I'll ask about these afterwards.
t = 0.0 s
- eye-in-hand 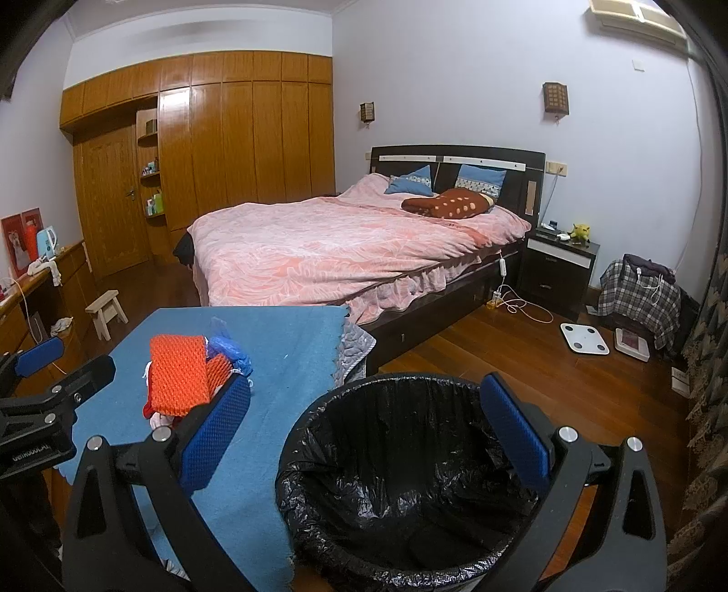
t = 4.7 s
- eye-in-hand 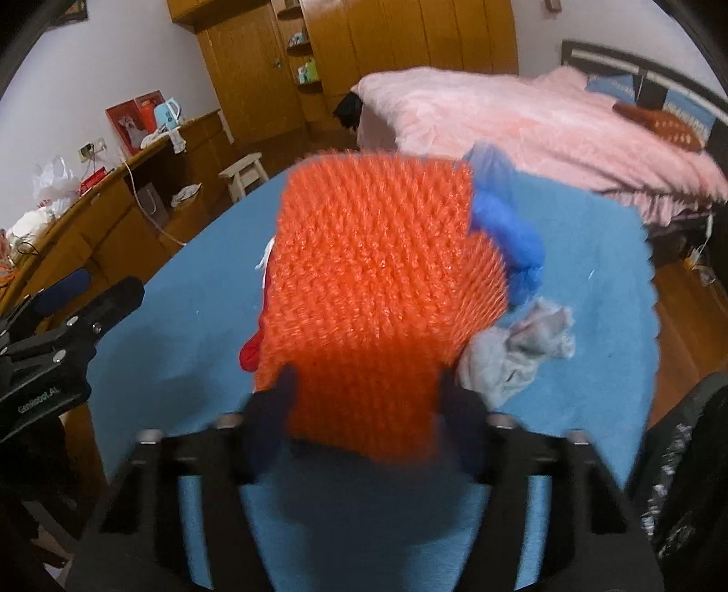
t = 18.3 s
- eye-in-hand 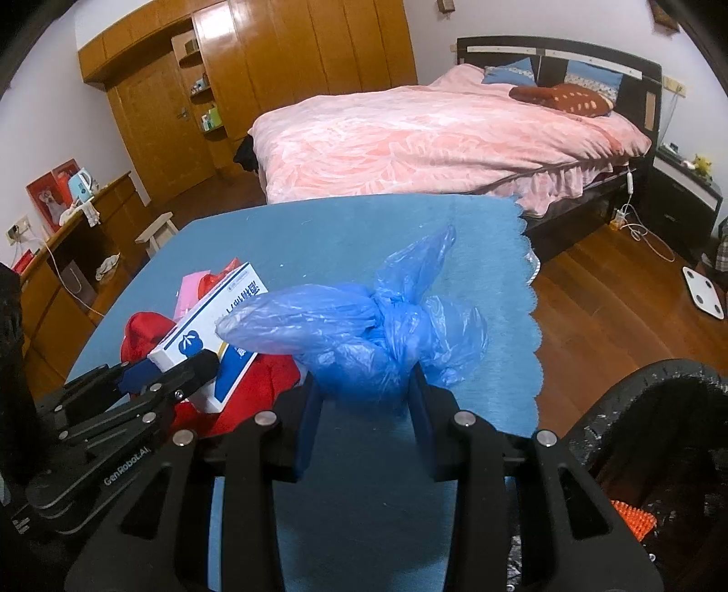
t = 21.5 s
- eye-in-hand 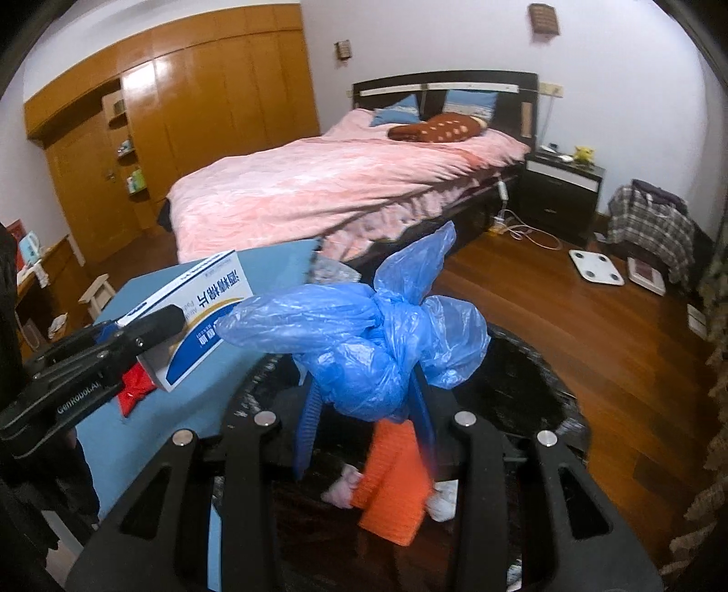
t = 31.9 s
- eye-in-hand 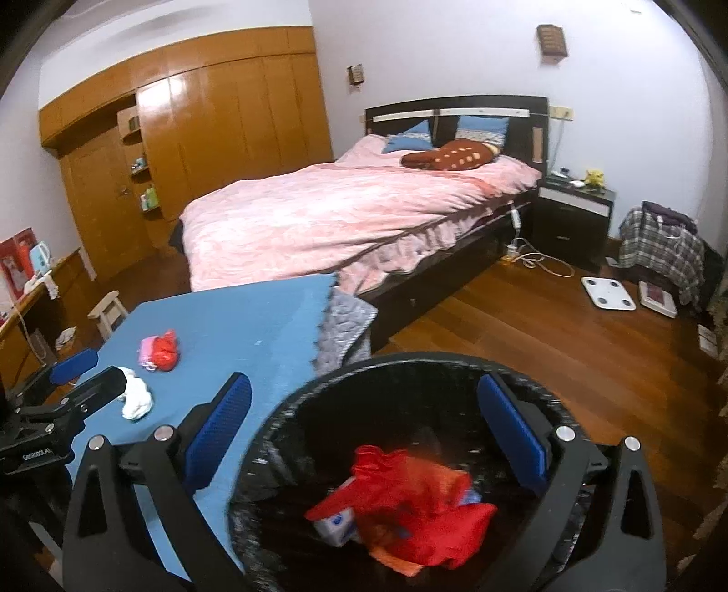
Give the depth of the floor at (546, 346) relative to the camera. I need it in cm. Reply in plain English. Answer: Roughly 91.5 cm.
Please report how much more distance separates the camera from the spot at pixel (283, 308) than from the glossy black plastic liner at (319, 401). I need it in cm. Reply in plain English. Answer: Close to 19.0 cm.
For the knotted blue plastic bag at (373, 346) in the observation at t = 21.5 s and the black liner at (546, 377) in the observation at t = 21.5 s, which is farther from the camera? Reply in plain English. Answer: The black liner lies farther out.
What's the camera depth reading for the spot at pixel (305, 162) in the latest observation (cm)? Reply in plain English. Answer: Roughly 321.9 cm from the viewpoint.
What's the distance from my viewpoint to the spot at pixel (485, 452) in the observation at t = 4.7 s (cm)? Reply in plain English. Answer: About 6.4 cm.
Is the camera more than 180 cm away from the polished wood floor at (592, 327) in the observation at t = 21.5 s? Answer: No
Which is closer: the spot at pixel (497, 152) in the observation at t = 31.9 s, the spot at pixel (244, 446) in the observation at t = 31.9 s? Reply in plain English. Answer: The spot at pixel (244, 446) in the observation at t = 31.9 s is closest.
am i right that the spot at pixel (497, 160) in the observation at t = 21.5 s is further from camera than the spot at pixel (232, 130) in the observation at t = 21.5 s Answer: No
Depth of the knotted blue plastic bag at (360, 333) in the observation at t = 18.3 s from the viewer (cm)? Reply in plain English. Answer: The depth is 11.2 cm.
